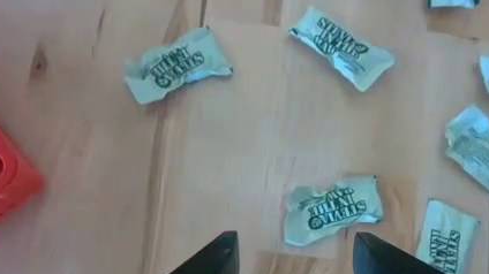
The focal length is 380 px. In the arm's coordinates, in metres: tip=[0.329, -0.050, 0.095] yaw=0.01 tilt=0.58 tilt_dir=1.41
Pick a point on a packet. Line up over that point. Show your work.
Packet: at (333, 210)
Going straight down, the gripper lands at: (265, 256)
Error right in the picture: about 0.035 m
Error up in the picture: about 0.024 m
Picture right, in the arm's axes = (cos(yaw), sin(yaw)) = (cos(0.01), sin(0.01)) = (1.000, 0.010)
Picture up, in the arm's axes = (-sin(yaw), cos(yaw)) = (-0.010, 1.000)
Move = error right * picture right + error up * picture up = 0.035 * (1.000, 0.010) + 0.024 * (-0.010, 1.000) = (0.035, 0.024) m
New position = tip + move = (0.329, -0.050) + (0.035, 0.024) = (0.364, -0.026) m
Length of the move = sqrt(0.035^2 + 0.024^2) = 0.042 m
Lined up to begin with (within 0.02 m)? 0.042 >= 0.02, so no
